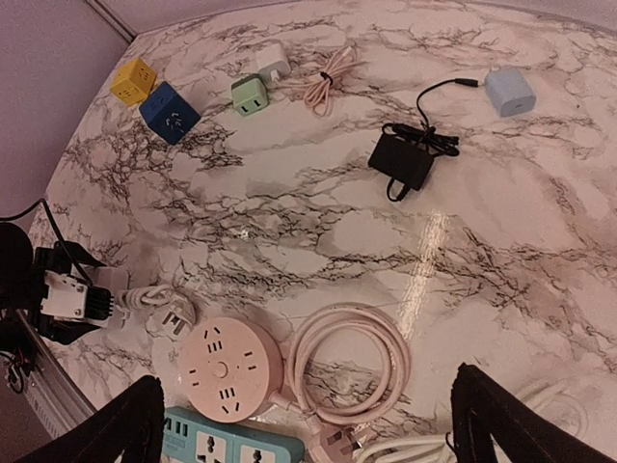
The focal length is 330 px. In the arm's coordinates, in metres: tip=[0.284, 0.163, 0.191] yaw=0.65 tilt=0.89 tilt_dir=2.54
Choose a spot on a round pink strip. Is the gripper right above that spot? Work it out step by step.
Round pink strip: pixel (227, 367)
Spot straight below the gripper: (383, 368)
Error right in the picture ≈ -0.134 m
Error up in the picture ≈ 0.002 m
Picture right, in the arm's axes = (cos(yaw), sin(yaw)) = (cos(0.65), sin(0.65)) = (0.796, 0.605)
Picture up, in the arm's axes = (-sin(yaw), cos(yaw)) = (-0.605, 0.796)
Move = error right * picture right + error up * picture up = -0.134 * (0.796, 0.605) + 0.002 * (-0.605, 0.796) = (-0.108, -0.079) m
New position = tip + move = (0.284, 0.163) + (-0.108, -0.079) = (0.176, 0.084) m
Length of the move = sqrt((-0.108)^2 + (-0.079)^2) = 0.134 m
Lined up (within 0.02 m)? 0.134 >= 0.02, so no
